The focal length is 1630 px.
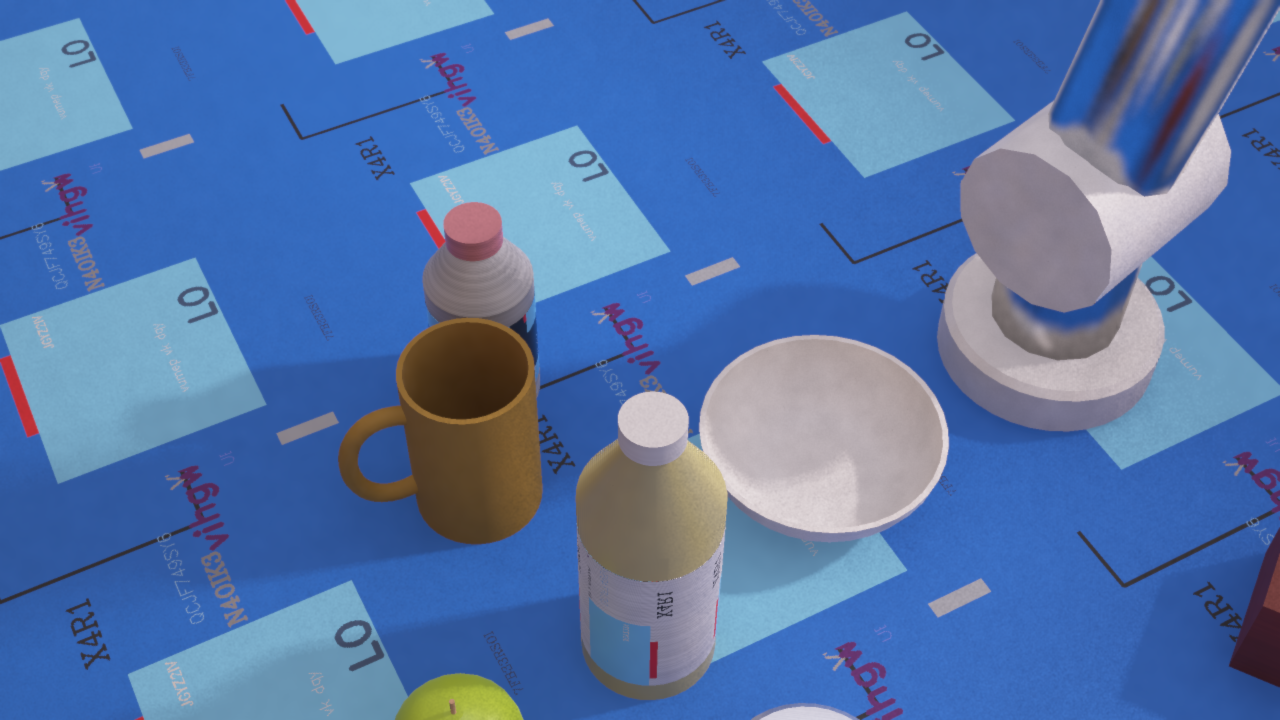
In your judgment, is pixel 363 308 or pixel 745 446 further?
pixel 363 308

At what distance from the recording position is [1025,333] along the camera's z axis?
90.3 cm

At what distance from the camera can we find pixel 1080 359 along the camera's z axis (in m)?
0.908

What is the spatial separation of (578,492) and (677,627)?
3.32 inches

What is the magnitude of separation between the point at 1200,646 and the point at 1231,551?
0.065 meters

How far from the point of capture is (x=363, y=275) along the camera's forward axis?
3.255 feet

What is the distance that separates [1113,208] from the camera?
2.607 ft

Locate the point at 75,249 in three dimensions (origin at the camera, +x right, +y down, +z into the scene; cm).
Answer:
(-34.8, -6.8, 100.4)

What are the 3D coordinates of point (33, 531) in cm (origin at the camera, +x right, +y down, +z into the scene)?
(-32.4, 9.2, 87.1)

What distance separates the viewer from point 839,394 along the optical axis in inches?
36.13

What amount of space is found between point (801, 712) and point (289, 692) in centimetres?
25.4

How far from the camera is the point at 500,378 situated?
859mm

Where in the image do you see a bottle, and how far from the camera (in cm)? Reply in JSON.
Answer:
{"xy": [650, 553], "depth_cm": 71.1}

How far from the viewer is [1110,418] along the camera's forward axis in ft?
3.005

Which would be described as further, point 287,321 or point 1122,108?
point 287,321

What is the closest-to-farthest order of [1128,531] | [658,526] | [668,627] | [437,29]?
[658,526] < [668,627] < [1128,531] < [437,29]

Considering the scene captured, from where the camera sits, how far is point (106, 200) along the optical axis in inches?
40.62

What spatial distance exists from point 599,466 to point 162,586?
27.4cm
